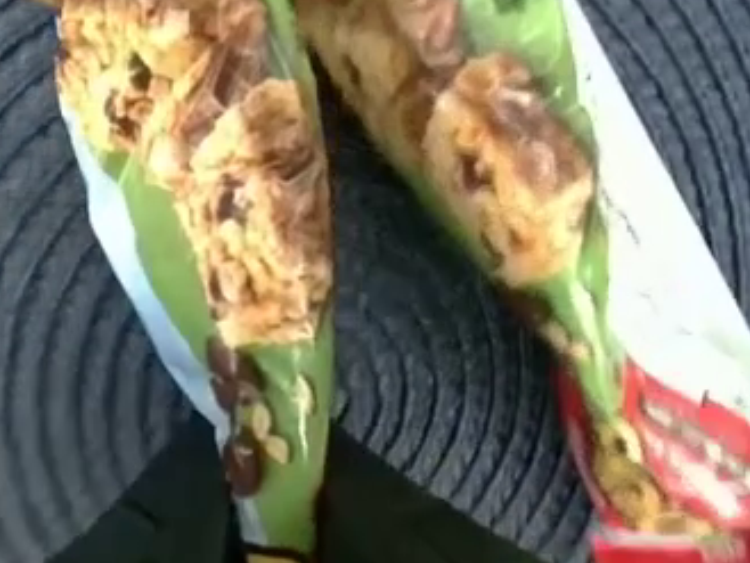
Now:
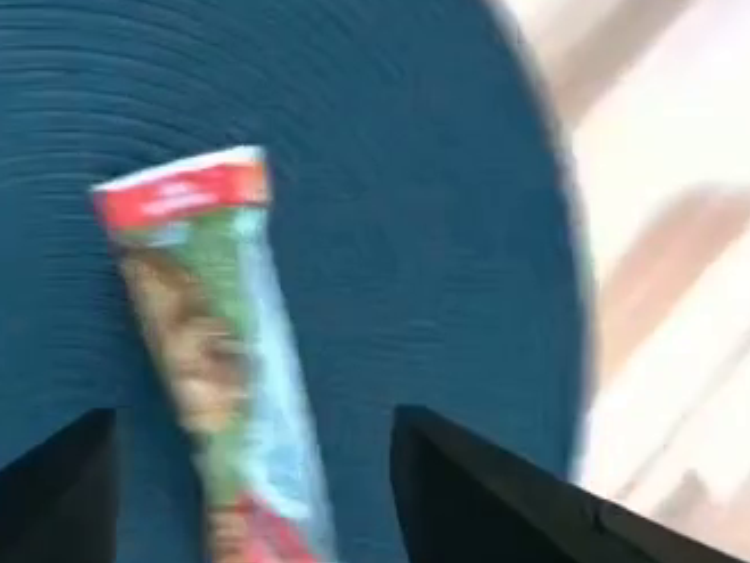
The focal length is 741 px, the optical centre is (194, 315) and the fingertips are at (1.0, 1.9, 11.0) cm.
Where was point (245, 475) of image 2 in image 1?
[620, 342]
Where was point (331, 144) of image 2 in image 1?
out of view
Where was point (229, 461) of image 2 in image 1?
[590, 325]
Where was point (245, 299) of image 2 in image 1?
[538, 1]
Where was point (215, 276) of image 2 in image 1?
out of view
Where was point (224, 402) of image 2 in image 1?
[550, 218]
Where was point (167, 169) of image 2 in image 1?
out of view
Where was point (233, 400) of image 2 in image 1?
[568, 207]
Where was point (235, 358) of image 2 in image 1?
[552, 124]
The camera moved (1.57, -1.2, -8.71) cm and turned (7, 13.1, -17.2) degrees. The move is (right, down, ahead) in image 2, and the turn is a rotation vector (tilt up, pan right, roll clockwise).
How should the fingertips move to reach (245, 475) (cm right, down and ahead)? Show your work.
Same point in image 1: (620, 342)
Lens distortion: small
Without the rotation = (620, 342) rotated by (-7, -13.1, 17.2) degrees = (389, 518)
Shift in x = 389 - 245 = 144 px
Pixels from centre = 389 - 194 = 195 px
Depth = (focal length * move right - pixels from centre * move ahead) / shift = (741 * 1.57 - 195 * (-8.71)) / 144 = (1163.37 - (-1698.45)) / 144 = 2861.82 / 144 = 19.9 cm
Right of the camera = (x - centre x) * depth / focal length = (245 - 194) * 19.9 / 741 = 1.4 cm
Down from the camera = (y - centre y) * depth / focal length = (475 - 315) * 19.9 / 741 = 4.3 cm
From the fingertips = (right, down, depth) - fingertips = (1.4, 4.3, 19.9) - (1.0, 1.9, 11.0) = (0.4, 2.4, 8.9) cm
If I closed now, would that point be between the fingertips? no
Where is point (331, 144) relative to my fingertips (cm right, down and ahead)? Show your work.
Same point in image 1: out of view, so can't triangulate
Depth by eye: about 21.6 cm
Right of the camera = (x - centre x) * depth / focal length = (331 - 194) * 21.6 / 741 = 4.0 cm
Down from the camera = (y - centre y) * depth / focal length = (144 - 315) * 21.6 / 741 = -5.0 cm
From the fingertips = (right, down, depth) - fingertips = (4.0, -5.0, 21.6) - (1.0, 1.9, 11.0) = (3.0, -6.9, 10.6) cm
If I closed now, would that point be between the fingertips? no
